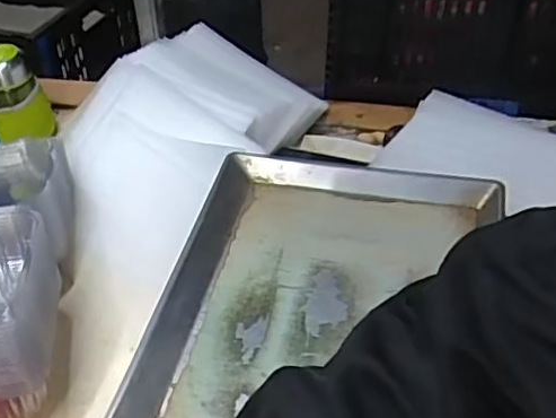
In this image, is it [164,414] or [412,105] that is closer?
[164,414]

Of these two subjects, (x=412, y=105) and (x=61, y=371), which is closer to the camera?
(x=61, y=371)

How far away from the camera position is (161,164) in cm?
76.2

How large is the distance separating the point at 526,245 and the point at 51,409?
0.460 meters

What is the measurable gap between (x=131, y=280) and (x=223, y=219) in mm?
154

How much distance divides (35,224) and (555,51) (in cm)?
63.4

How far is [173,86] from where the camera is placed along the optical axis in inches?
33.38

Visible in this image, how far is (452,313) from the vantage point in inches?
12.37

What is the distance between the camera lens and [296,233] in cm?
60.6

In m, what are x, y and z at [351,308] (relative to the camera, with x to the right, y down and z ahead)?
(0.057, 0.081, 0.542)

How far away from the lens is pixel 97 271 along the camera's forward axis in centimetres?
71.7

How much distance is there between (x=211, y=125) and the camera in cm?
76.8

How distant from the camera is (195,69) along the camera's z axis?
2.882 feet

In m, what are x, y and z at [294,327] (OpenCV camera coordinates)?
(0.012, 0.094, 0.529)

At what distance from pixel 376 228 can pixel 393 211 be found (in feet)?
0.095

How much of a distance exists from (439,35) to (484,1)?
6.7 cm

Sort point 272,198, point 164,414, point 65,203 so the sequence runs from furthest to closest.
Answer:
point 65,203, point 272,198, point 164,414

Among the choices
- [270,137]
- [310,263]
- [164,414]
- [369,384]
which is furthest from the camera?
[270,137]

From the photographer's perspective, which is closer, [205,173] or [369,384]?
[369,384]

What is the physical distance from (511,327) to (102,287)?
509mm

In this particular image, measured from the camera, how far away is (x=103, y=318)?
2.234 feet

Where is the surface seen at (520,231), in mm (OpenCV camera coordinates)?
(107, 10, 314)

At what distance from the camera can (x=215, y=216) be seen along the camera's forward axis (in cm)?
61.9
